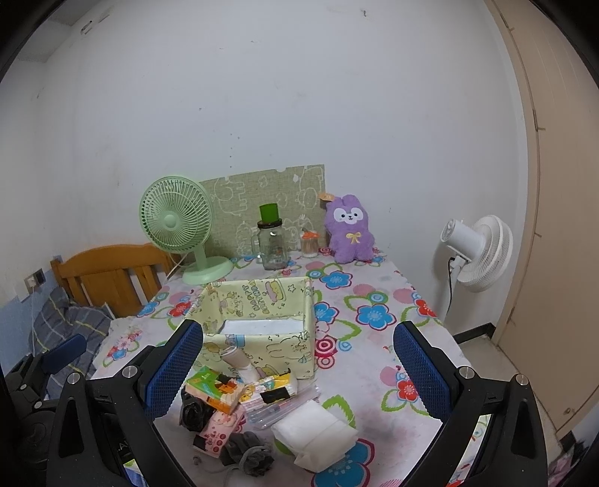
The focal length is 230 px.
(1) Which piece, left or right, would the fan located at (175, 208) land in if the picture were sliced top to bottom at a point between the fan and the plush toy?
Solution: Left.
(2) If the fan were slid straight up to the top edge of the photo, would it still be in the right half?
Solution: No.
